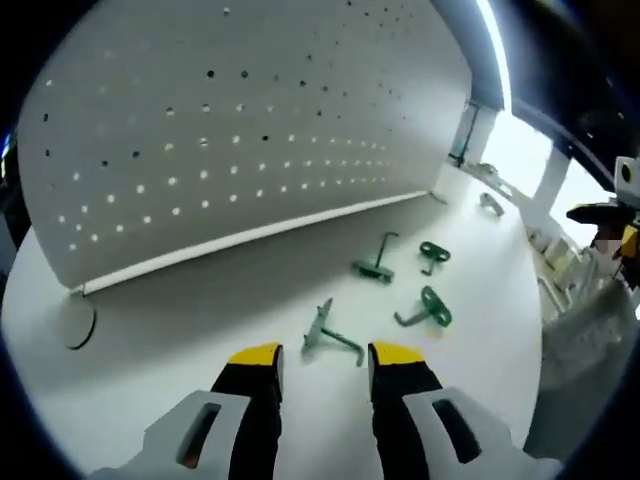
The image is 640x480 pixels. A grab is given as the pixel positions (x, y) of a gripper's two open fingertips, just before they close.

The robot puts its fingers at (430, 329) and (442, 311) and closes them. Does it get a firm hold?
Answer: Yes

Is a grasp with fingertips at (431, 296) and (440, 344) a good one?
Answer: No

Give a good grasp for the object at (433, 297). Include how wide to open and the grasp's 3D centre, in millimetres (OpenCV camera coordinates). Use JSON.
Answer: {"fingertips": [[414, 280], [449, 346]], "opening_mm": 79, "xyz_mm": [100, 62, 172]}

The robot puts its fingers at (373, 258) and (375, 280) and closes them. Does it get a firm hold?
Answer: Yes

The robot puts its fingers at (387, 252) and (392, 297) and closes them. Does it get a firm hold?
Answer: No

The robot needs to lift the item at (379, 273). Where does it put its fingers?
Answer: [[374, 248], [376, 294]]

